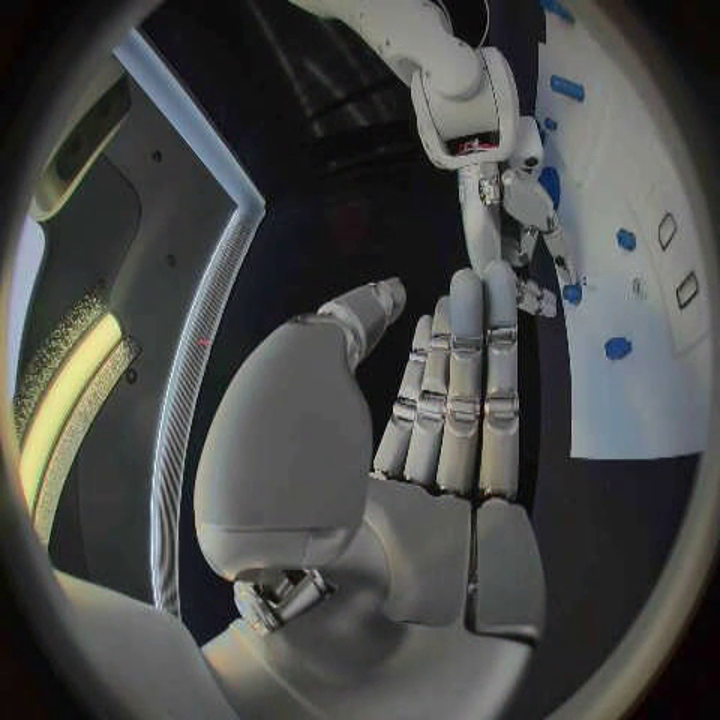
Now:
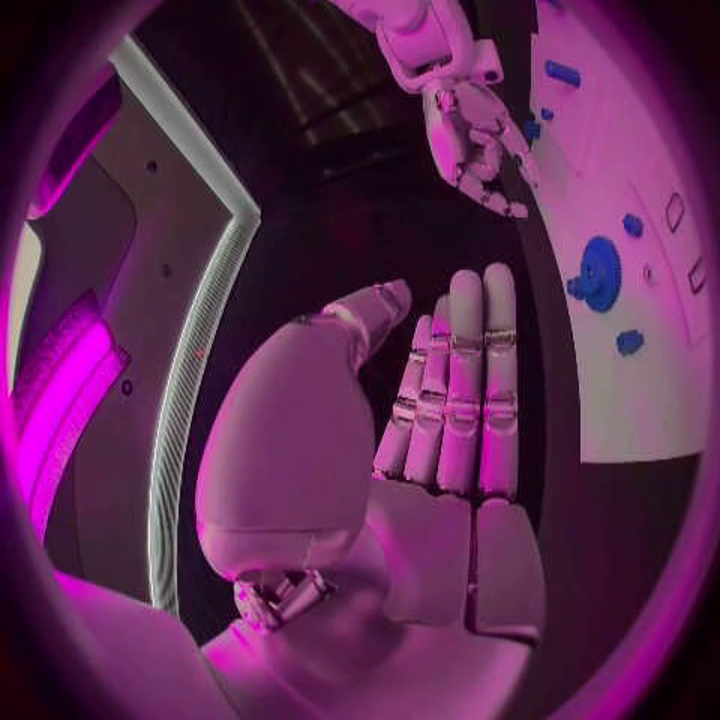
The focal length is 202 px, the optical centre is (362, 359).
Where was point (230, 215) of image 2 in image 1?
[234, 205]
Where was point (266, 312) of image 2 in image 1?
[270, 303]
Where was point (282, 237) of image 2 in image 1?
[287, 229]
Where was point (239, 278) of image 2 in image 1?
[243, 268]
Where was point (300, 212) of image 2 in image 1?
[305, 204]
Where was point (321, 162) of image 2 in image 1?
[326, 155]
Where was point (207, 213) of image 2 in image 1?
[212, 203]
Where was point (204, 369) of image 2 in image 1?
[207, 359]
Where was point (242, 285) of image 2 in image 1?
[246, 276]
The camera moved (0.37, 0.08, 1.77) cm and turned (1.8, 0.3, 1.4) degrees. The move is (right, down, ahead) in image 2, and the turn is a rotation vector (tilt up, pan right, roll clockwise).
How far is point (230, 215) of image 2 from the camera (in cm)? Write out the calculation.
In image 1: (234, 205)
Lens distortion: too large to triangulate
Depth ≈ 123.0 cm
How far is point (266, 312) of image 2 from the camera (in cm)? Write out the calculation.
In image 1: (270, 303)
Lens distortion: too large to triangulate
Depth ≈ 93.2 cm
